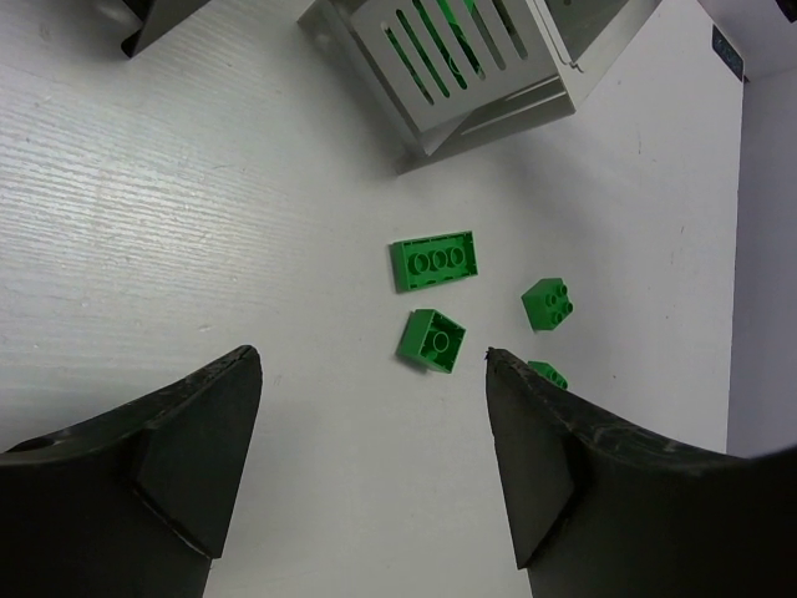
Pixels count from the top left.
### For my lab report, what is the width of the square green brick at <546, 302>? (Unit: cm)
Probably around 3.7 centimetres.

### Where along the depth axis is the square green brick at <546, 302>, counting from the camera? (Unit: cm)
It's about 38.2 centimetres away.

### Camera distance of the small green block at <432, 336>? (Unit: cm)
Roughly 31.0 centimetres from the viewpoint.

